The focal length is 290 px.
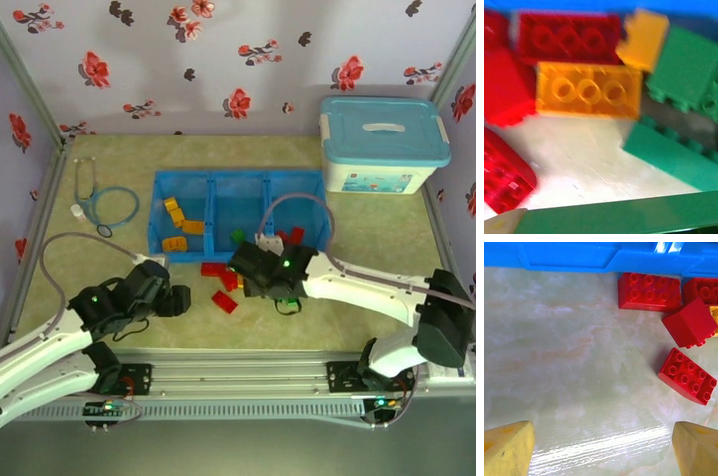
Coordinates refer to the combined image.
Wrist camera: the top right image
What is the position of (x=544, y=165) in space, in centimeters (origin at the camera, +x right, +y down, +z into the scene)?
(-4.0, 3.5, 20.9)

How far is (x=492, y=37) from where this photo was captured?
19.0cm

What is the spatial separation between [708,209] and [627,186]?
0.126 metres

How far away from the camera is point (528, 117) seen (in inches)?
8.23

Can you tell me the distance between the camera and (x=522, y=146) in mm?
211

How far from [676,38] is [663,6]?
1.9 centimetres

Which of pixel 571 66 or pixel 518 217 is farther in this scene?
pixel 571 66

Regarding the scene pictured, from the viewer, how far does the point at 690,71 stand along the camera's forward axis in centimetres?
16.2

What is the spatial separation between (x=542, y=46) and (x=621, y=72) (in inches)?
2.09

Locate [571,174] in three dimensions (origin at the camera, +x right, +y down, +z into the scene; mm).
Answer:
(-21, 41, 207)

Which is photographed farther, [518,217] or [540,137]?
[540,137]

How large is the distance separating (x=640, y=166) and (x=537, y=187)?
0.250ft

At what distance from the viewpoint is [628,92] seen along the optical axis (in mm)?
177

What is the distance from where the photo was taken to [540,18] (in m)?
0.184

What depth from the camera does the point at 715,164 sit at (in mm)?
162

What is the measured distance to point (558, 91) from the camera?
7.24 inches

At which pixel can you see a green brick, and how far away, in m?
[622, 220], 0.077 m

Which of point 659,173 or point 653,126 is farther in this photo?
point 659,173
